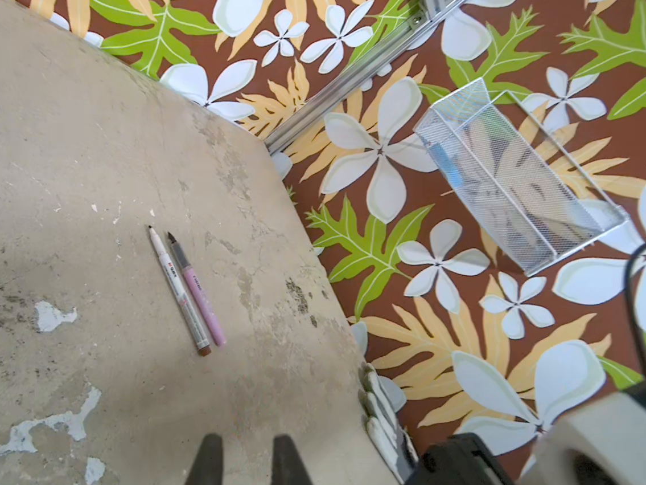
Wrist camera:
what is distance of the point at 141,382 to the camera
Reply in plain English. It's about 27.4 cm away.
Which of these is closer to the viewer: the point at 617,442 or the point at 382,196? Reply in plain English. The point at 617,442, by the look of it.
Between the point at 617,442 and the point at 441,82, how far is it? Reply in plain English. Close to 73.9 cm.
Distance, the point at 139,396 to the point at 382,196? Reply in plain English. approx 61.2 cm
